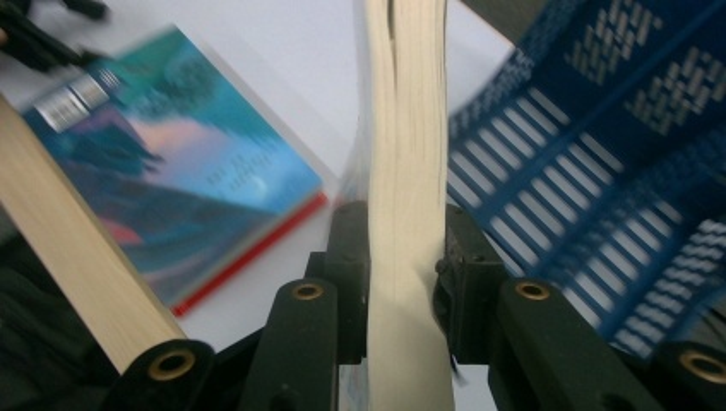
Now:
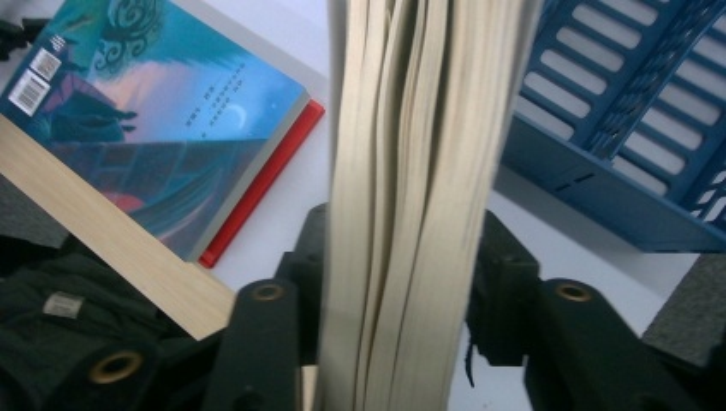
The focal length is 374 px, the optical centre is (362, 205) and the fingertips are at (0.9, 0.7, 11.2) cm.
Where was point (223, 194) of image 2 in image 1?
[222, 251]
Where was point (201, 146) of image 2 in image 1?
[216, 204]
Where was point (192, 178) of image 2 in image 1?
[197, 230]
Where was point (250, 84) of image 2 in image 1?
[277, 165]
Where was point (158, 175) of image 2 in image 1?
[164, 218]
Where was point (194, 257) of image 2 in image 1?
[172, 303]
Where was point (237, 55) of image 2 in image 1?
[271, 138]
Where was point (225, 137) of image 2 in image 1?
[241, 202]
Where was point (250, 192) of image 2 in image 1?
[247, 256]
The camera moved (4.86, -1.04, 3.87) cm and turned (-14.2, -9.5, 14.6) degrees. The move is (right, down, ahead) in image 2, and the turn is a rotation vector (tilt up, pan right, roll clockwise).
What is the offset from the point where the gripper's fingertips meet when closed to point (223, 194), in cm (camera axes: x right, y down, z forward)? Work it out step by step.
In image 1: (222, 251)
Lens distortion: small
Without the rotation = (222, 251) rotated by (14.2, 9.5, -14.6) degrees = (293, 183)
Shift in x = 293 - 223 = 70 px
Pixels from centre = 293 - 362 = -69 px
Depth = (focal length * move right - pixels from centre * move ahead) / shift = (374 * 4.86 - (-69) * 3.87) / 70 = (1817.64 - (-267.03)) / 70 = 2084.67 / 70 = 29.8 cm
Right of the camera = (x - centre x) * depth / focal length = (223 - 362) * 29.8 / 374 = -11.1 cm
Down from the camera = (y - centre y) * depth / focal length = (194 - 205) * 29.8 / 374 = -0.9 cm
From the fingertips = (right, down, depth) - fingertips = (-11.1, -0.9, 29.8) - (0.9, 0.7, 11.2) = (-12.0, -1.6, 18.6) cm
Is that point where the fingertips would close? no
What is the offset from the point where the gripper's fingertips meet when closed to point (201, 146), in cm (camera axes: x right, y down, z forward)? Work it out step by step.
In image 1: (216, 204)
Lens distortion: small
Without the rotation = (216, 204) rotated by (14.2, 9.5, -14.6) degrees = (274, 141)
Shift in x = 274 - 201 = 73 px
Pixels from centre = 274 - 362 = -88 px
Depth = (focal length * move right - pixels from centre * move ahead) / shift = (374 * 4.86 - (-88) * 3.87) / 73 = (1817.64 - (-340.56)) / 73 = 2158.2 / 73 = 29.6 cm
Right of the camera ≈ -12.9 cm
Down from the camera ≈ -4.7 cm
From the fingertips = (right, down, depth) - fingertips = (-12.9, -4.7, 29.6) - (0.9, 0.7, 11.2) = (-13.8, -5.4, 18.4) cm
Is that point where the fingertips would close? no
